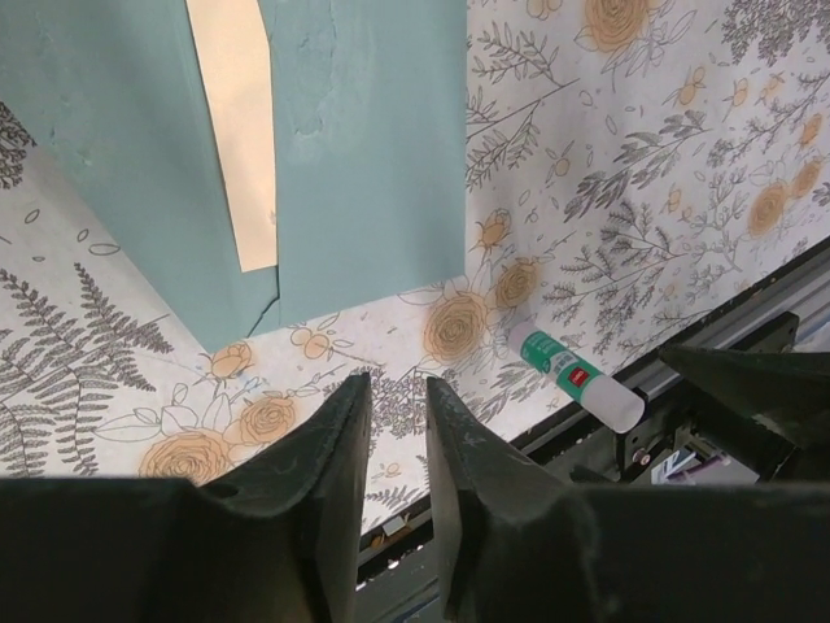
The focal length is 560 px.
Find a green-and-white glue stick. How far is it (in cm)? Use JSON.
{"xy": [612, 403], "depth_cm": 26.3}
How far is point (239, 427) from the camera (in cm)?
25.7
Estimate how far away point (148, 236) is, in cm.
19.7
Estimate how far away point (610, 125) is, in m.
0.285
